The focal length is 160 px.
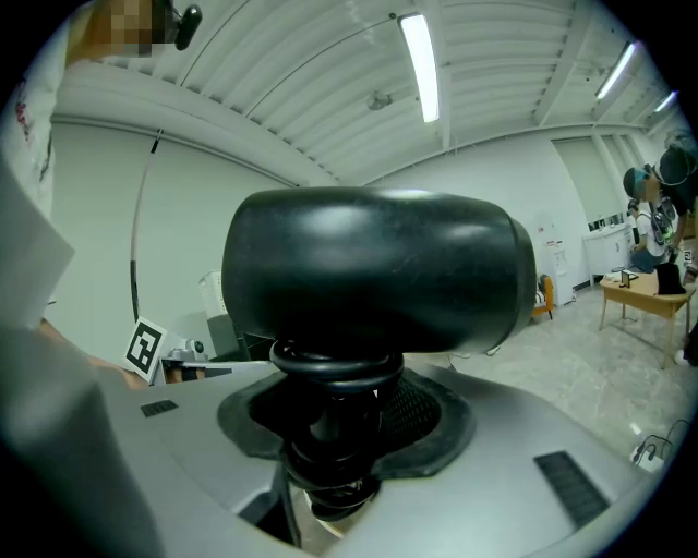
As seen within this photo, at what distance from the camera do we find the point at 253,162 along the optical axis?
1.519 meters

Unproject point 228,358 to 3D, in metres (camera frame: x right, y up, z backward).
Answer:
(-0.575, -0.418, -0.657)

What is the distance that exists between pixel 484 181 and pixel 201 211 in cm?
356.1

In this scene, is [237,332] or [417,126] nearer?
[237,332]

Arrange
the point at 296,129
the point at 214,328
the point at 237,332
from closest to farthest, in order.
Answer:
the point at 237,332
the point at 214,328
the point at 296,129

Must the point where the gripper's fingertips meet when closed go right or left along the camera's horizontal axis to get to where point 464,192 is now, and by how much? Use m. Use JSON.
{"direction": "right", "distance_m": 1.866}

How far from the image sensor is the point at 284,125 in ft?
4.696

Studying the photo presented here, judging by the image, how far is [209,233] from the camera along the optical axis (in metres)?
1.052

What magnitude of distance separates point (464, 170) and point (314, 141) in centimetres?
233.1

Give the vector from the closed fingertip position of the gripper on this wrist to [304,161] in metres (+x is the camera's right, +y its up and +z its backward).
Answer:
(-0.564, 1.614, -1.913)

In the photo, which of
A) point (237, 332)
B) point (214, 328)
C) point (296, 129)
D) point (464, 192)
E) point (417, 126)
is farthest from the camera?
point (464, 192)

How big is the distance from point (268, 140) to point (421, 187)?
92.70 inches

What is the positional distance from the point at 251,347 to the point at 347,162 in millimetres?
2781

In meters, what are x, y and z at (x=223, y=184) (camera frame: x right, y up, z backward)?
(-1.132, 0.818, -1.207)

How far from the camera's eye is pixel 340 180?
9.278 ft

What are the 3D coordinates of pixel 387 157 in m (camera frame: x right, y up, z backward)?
(0.715, 1.970, -2.424)

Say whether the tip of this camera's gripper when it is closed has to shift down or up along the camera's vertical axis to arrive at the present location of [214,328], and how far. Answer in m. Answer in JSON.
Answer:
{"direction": "down", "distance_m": 0.241}

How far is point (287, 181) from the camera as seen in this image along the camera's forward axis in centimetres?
202.7

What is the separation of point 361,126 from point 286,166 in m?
1.097

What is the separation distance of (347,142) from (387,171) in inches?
34.95

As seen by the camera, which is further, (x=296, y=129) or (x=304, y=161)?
(x=304, y=161)

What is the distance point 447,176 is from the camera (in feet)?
7.249

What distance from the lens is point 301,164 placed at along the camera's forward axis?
196.6cm

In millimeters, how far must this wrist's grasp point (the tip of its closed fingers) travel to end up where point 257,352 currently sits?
840

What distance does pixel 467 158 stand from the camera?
200.6cm

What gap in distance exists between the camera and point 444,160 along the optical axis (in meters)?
2.204
